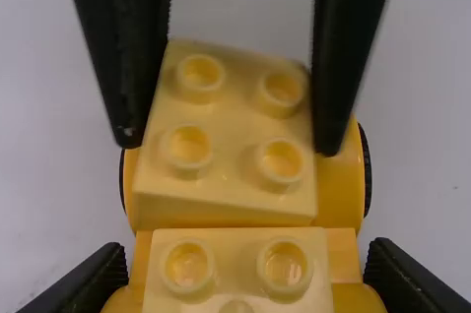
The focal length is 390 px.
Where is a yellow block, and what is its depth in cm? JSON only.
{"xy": [226, 157], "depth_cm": 7.1}
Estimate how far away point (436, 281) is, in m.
0.07
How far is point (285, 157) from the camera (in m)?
0.07
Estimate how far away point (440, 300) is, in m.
0.06
